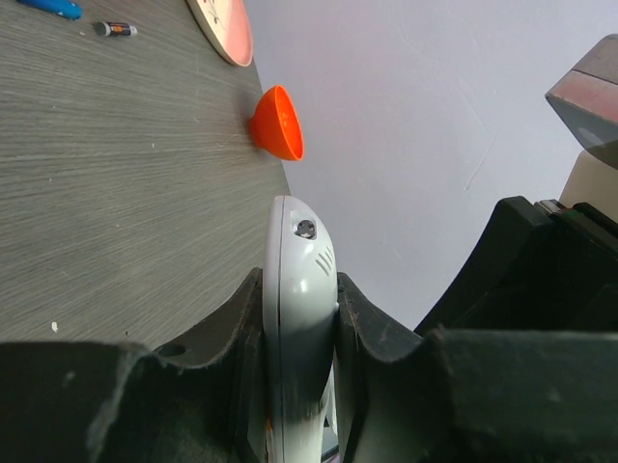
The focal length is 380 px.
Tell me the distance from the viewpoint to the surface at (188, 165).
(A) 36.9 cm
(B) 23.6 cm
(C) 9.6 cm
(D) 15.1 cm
A

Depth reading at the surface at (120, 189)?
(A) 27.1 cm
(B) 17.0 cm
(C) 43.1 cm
A

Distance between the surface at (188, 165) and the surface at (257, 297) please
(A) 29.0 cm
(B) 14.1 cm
A

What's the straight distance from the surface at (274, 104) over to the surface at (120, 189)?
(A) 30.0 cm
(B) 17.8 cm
A

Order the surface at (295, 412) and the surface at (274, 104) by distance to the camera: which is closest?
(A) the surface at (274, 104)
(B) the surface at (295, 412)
B

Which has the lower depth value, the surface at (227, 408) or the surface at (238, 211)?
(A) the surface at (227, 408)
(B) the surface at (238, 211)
A

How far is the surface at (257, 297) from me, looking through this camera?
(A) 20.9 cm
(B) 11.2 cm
B

